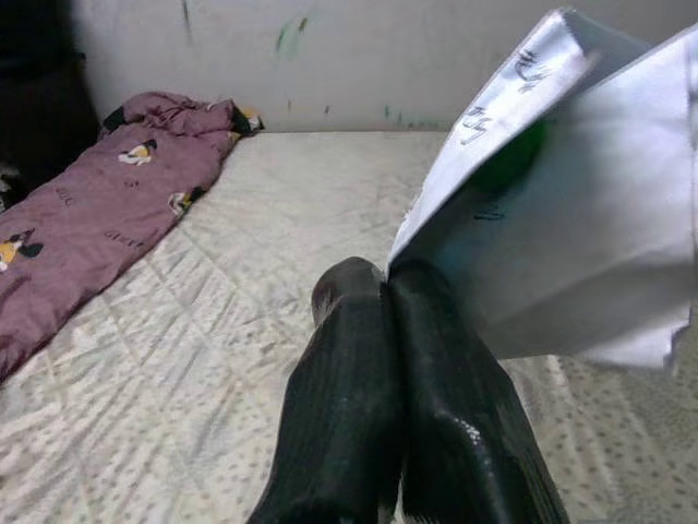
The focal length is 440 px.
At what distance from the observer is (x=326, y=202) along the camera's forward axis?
987 millimetres

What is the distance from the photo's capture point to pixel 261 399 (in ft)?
1.823

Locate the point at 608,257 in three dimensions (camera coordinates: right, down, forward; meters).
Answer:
(0.049, 0.000, 0.083)

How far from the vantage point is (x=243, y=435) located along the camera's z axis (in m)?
0.516

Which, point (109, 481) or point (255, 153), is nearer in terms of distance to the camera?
point (109, 481)

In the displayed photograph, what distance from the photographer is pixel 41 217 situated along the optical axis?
3.191 feet

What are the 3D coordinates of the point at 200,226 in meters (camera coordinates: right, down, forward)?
(-0.313, -0.069, 0.940)

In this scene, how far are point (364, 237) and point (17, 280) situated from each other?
0.616 meters

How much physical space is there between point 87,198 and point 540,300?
1146mm

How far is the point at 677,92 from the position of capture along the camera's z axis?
0.242 ft

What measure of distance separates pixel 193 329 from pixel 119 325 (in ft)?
0.407

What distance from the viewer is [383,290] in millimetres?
79

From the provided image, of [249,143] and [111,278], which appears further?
[249,143]

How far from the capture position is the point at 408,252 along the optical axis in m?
0.087

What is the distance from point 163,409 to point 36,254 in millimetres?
508

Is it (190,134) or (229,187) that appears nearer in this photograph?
(229,187)

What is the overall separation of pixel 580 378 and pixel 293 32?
1155 mm

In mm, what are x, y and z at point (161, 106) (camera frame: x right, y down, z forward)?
(-571, -469, 1359)

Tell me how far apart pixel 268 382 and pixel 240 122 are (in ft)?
3.225

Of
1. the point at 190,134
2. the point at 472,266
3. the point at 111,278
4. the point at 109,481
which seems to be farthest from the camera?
the point at 190,134

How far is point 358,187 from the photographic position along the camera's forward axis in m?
1.038

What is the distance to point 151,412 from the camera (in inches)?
21.76

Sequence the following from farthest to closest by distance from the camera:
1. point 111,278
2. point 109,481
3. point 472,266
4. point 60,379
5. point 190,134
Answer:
point 190,134
point 111,278
point 60,379
point 109,481
point 472,266
